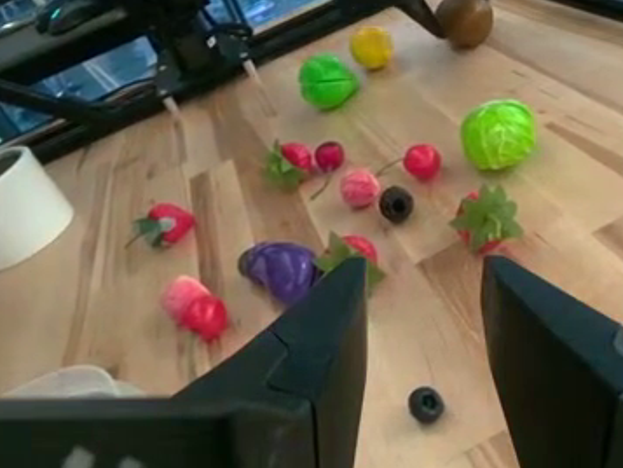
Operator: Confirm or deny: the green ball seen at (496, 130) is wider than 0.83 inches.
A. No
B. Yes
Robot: B
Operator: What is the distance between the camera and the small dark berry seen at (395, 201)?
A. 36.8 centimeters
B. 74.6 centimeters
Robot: A
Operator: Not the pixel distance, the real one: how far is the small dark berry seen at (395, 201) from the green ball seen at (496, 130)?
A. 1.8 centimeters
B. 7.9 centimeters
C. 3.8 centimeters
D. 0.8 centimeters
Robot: B
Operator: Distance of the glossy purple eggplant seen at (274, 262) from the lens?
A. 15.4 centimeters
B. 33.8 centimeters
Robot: B
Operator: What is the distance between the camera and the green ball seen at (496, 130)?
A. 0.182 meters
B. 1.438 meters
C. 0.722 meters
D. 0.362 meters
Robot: D
